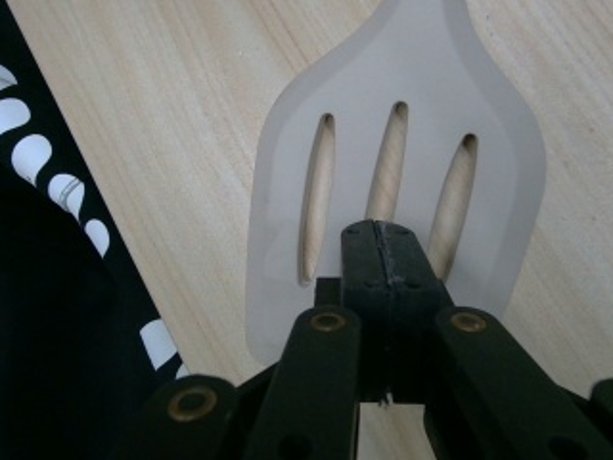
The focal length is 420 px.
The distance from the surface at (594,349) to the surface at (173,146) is 13.2 cm.
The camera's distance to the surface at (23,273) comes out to 17.4 cm.
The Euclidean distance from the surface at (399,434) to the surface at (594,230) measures 7.4 cm.
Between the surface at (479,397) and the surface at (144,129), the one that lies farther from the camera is the surface at (144,129).
